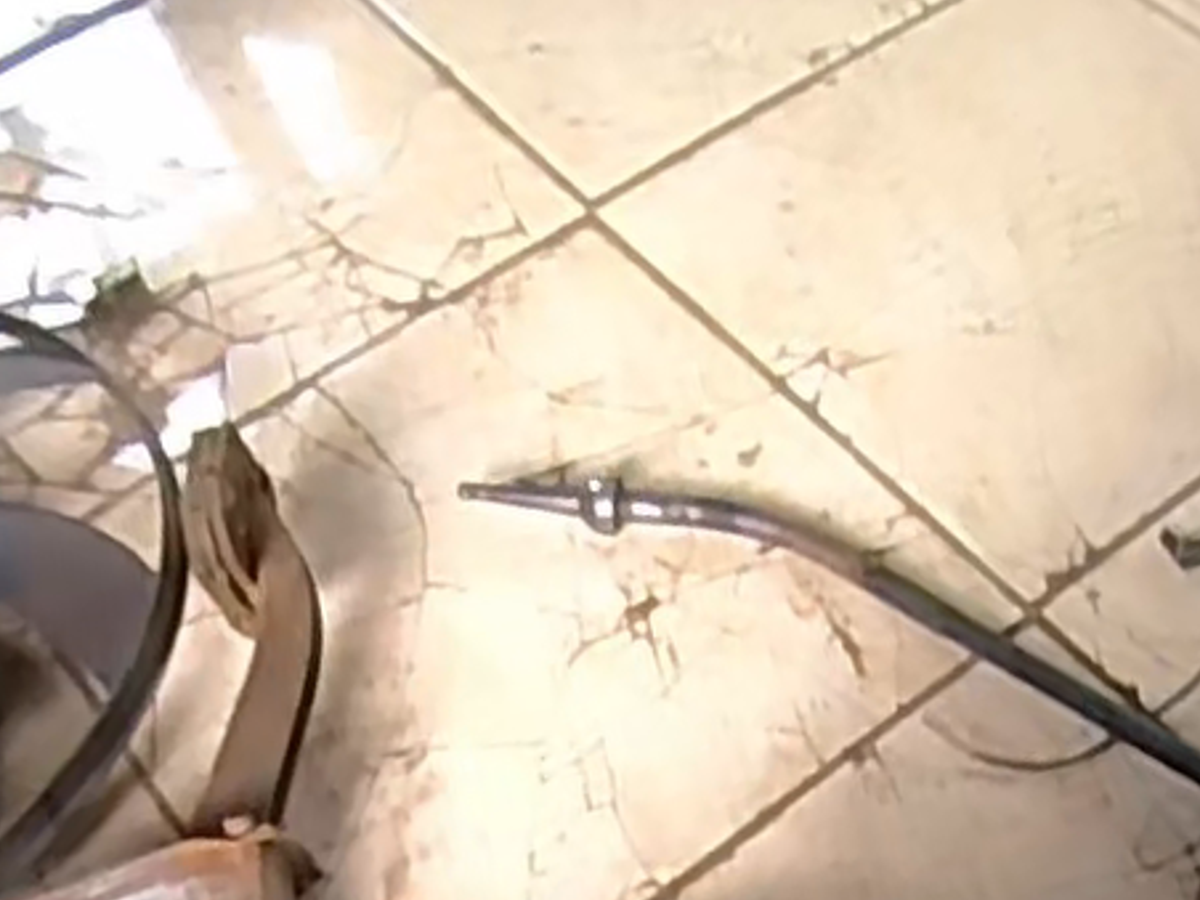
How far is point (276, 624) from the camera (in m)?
0.780
